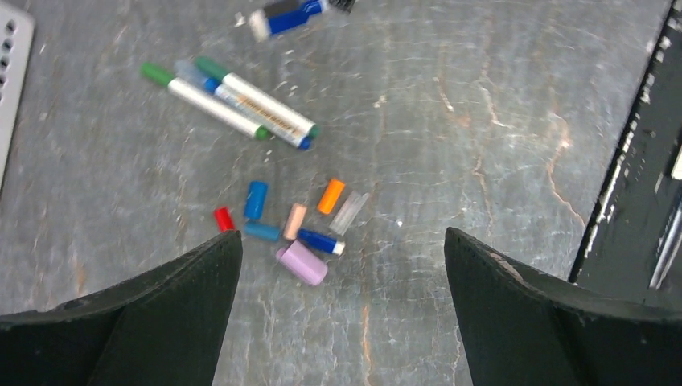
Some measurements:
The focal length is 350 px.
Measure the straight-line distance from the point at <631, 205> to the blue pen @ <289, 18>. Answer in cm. 32.5 cm
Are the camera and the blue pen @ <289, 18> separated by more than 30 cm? No
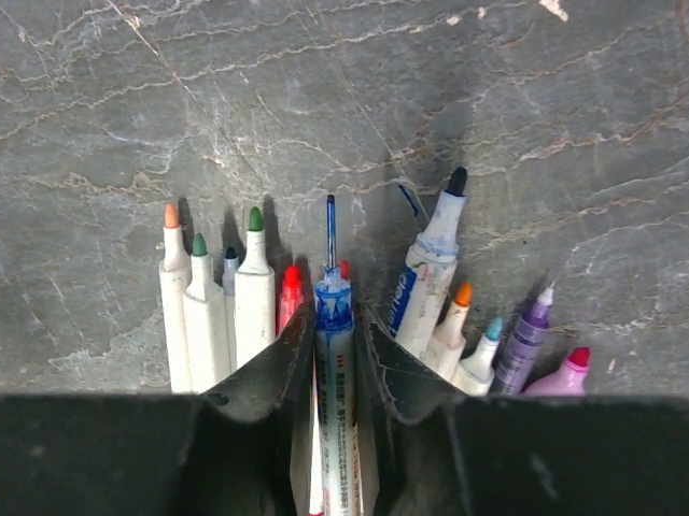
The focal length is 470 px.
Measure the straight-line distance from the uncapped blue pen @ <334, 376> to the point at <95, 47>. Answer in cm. 11.7 cm
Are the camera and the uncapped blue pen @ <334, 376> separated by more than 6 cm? Yes
